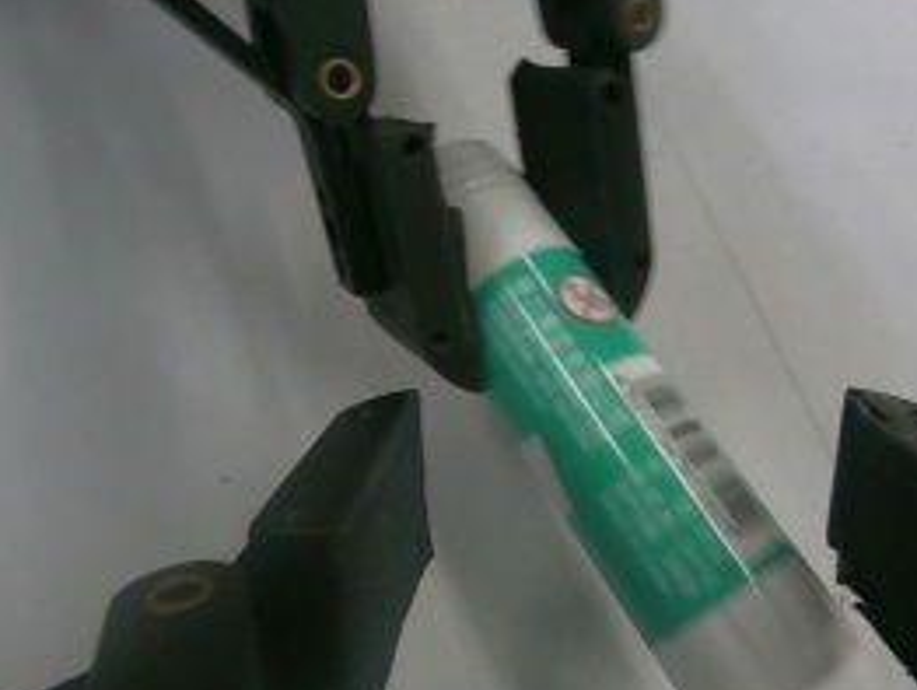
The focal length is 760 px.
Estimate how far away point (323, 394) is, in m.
0.156
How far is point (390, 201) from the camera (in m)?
0.099
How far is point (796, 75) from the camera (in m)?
0.234
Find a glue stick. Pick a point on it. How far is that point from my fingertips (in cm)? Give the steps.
Where the fingertips would meet: at (622, 446), depth ≈ 11.2 cm
Glue stick: at (708, 579), depth ≈ 9.7 cm
Ahead = object depth − fingertip depth = 9.7 − 11.2 = -1.5 cm
Right of the fingertips ≈ 1.0 cm
Down from the fingertips ≈ 1.6 cm
Distance = √(ahead² + right² + down²) = √((-1.5)² + 1.0² + 1.6²) = 2.4 cm
